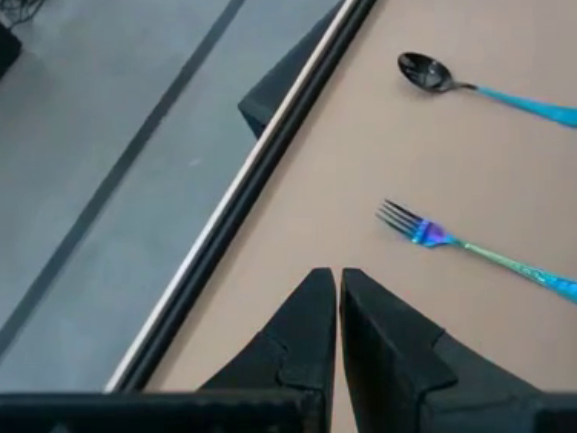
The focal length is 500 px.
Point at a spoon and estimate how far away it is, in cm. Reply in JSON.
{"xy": [428, 74], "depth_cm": 55.2}
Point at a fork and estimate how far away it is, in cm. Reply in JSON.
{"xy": [412, 226], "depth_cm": 48.7}
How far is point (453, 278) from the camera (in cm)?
45.9
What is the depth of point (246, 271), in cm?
53.0
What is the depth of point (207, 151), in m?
1.830
